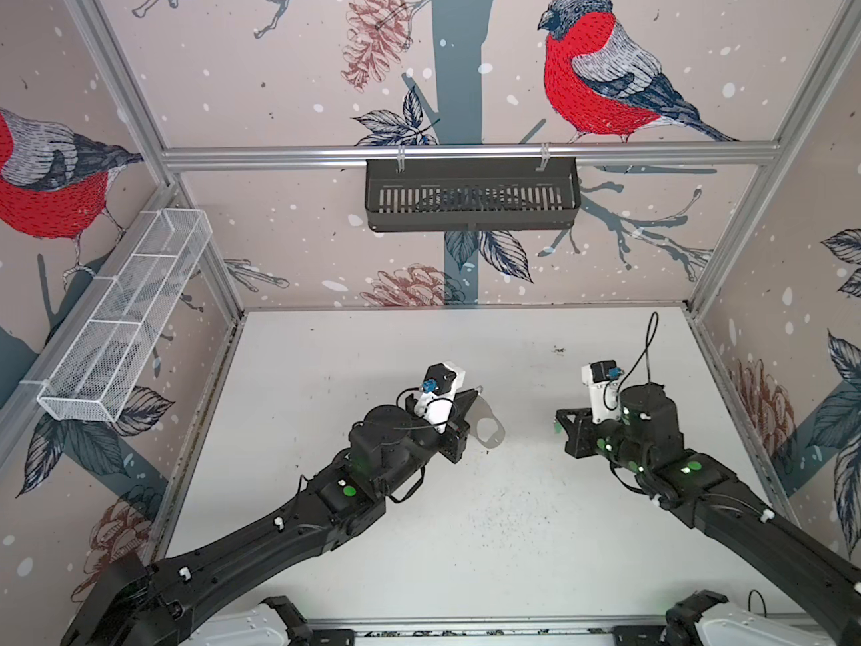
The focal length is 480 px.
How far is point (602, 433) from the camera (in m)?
0.712
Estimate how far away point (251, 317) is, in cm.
126.4
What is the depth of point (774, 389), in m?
0.980
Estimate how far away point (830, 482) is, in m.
0.835
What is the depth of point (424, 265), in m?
1.210
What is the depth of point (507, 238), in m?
1.159
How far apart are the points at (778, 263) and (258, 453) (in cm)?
111.6
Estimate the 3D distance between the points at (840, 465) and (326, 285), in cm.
112.5
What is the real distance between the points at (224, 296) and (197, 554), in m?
0.896
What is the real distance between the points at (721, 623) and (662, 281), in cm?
84.2
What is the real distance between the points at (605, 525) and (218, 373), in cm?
94.3
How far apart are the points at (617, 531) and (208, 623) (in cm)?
67.5
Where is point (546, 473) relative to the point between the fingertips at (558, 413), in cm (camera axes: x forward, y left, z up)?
12.7, -0.6, -13.4
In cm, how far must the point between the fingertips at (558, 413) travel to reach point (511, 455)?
19.3
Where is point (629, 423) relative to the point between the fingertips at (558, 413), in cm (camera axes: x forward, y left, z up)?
-18.8, -4.8, 1.3
